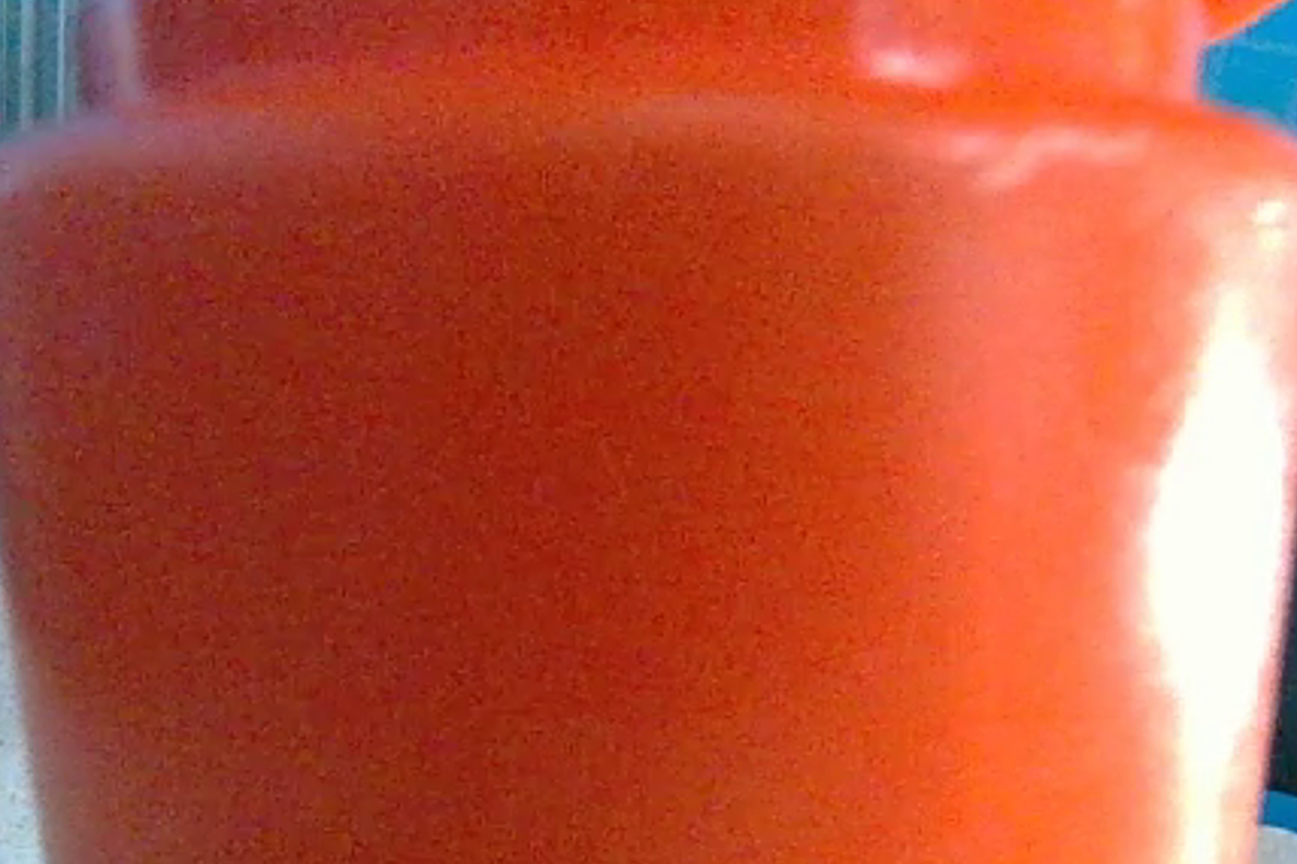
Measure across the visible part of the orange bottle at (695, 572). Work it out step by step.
True size: about 5.5 cm
Edge pixels: (7, 572), (1283, 572)
Apparent size = 1283 - 7 = 1276 px
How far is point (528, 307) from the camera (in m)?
0.042
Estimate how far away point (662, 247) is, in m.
0.042
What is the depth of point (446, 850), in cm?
4.6
